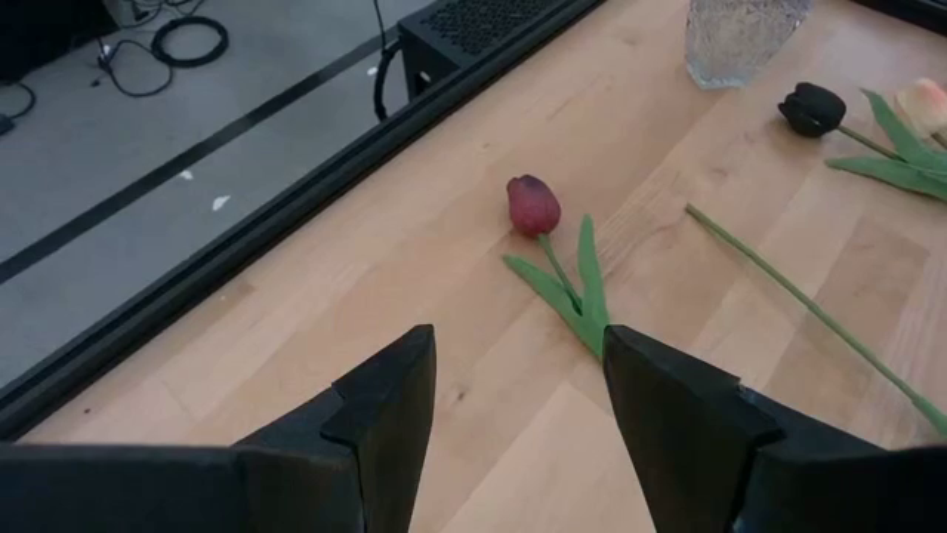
How long would a straight line from the leaf seen at (589, 271) to the dark red tulip seen at (534, 205) be?
(A) 9.3cm
(B) 5.7cm
-> B
For the leaf seen at (589, 271) and the thin green stem seen at (853, 133), which is farther from the camera?
(A) the thin green stem
(B) the leaf
-> A
For a two-finger grasp, how wide is the dark red tulip seen at (534, 205)?
(A) 7.0cm
(B) 3.3cm
(C) 1.5cm
-> B
